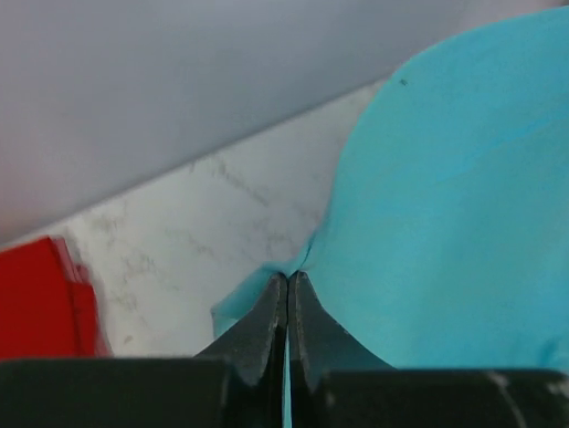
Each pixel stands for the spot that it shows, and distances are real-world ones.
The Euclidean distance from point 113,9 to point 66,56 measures 5.5 cm.
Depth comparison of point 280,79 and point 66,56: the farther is point 280,79.
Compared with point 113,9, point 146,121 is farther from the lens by 12.7 cm.
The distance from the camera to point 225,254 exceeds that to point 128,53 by 14.8 cm.
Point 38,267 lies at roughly 45.2 cm from the camera.
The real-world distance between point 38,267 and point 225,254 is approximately 20.1 cm.
